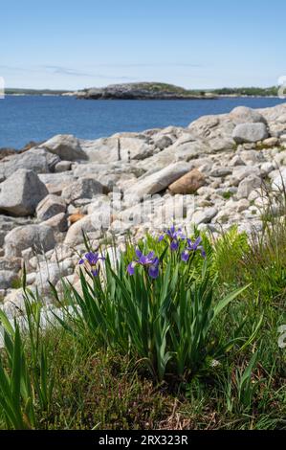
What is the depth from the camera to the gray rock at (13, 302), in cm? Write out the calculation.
Edges: (12, 289), (12, 317)
Actual size parallel to the image plane ~ 31.7 cm
Apparent size = 317 - 289 = 28 px
Focal length ~ 590 px
Depth = focal length * actual size / apparent size = 590 * 31.7 / 28 = 668.0 cm
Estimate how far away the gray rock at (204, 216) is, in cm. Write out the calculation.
Edges: (191, 221), (217, 211)
Actual size parallel to the image plane ~ 39.2 cm
Apparent size = sqrt((217 - 191)**2 + (221 - 211)**2) = 28 px
Depth = focal length * actual size / apparent size = 590 * 39.2 / 28 = 826.0 cm
